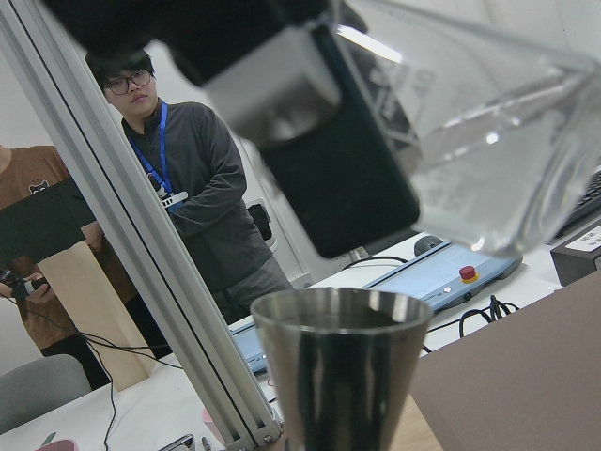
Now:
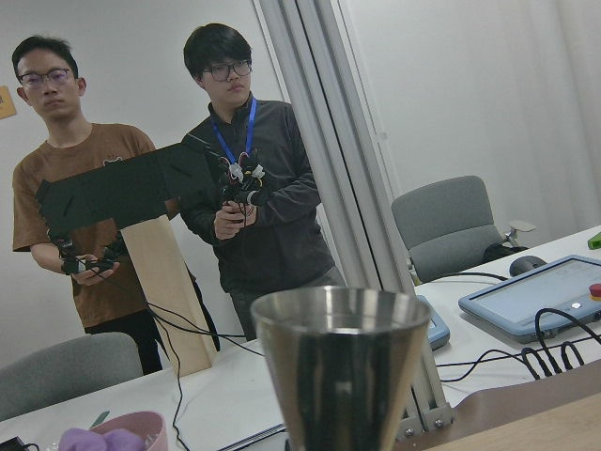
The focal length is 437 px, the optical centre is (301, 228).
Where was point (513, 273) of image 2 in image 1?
[415, 254]
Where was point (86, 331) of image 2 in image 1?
[42, 352]
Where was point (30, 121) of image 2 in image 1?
out of view
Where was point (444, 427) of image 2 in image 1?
[273, 441]
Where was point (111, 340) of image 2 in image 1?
[56, 363]
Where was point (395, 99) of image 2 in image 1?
hidden
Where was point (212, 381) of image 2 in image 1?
[146, 392]
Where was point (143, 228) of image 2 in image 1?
[59, 259]
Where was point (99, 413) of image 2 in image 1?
[46, 435]
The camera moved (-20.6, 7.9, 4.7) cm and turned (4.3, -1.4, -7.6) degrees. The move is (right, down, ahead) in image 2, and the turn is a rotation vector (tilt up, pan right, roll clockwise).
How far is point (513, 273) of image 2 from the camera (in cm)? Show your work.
Same point in image 1: (415, 254)
Lens distortion: small
Without the rotation = (415, 254) rotated by (-4.3, 1.4, 7.6) degrees = (421, 303)
Parallax in x = 421 - 513 = -92 px
Pixels from centre = 421 - 301 = 120 px
Depth = (focal length * move right - pixels from centre * move ahead) / parallax = (437 * (-20.6) - 120 * 4.7) / (-92) = (-9002.2 - 564) / (-92) = -9566.2 / (-92) = 104.0 cm
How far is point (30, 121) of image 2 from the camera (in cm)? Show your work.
Same point in image 1: out of view, so can't triangulate
Depth by eye ≈ 221.8 cm
